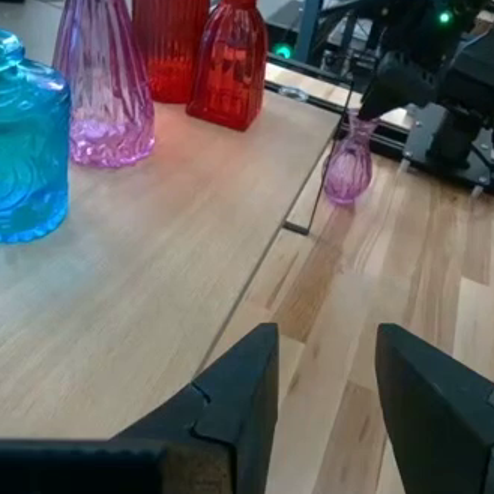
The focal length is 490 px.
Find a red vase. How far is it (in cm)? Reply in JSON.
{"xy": [231, 63], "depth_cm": 36.3}
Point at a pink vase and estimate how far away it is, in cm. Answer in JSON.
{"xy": [349, 174], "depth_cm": 58.1}
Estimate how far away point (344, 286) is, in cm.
50.2
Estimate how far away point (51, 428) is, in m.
0.195
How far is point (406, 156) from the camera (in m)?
0.690
